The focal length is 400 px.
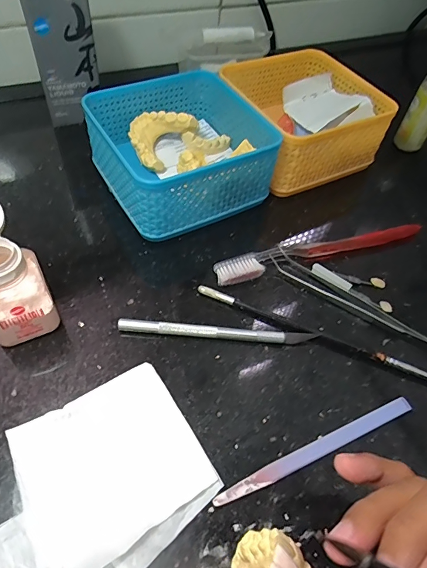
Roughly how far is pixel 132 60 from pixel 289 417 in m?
0.474

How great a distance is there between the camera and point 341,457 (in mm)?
178

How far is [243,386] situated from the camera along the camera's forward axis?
26.1 cm

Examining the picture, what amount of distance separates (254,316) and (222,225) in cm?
9.2

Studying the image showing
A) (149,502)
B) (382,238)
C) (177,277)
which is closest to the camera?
(149,502)

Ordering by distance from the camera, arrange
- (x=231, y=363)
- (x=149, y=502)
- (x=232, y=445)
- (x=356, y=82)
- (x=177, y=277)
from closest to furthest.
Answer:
(x=149, y=502) → (x=232, y=445) → (x=231, y=363) → (x=177, y=277) → (x=356, y=82)

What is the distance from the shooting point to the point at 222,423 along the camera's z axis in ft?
0.806

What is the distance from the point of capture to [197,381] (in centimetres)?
26.0

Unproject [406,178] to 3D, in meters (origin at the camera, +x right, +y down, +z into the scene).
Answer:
(0.242, -0.132, 0.501)

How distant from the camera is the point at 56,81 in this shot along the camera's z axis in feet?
1.242

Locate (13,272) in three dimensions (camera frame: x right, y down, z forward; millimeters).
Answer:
(-114, -7, 227)

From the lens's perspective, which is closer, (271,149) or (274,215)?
(271,149)

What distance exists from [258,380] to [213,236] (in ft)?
0.429

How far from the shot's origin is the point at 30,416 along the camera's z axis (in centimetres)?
23.9

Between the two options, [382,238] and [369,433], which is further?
[382,238]

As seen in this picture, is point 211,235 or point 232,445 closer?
point 232,445

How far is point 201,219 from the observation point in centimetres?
33.3

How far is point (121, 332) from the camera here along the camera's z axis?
27.7 cm

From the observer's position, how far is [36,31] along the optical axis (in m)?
0.338

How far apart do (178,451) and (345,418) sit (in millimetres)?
107

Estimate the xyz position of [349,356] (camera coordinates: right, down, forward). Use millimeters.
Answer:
(96, 51, 281)

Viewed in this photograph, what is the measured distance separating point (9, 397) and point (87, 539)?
96 millimetres

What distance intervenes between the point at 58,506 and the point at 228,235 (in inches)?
8.93
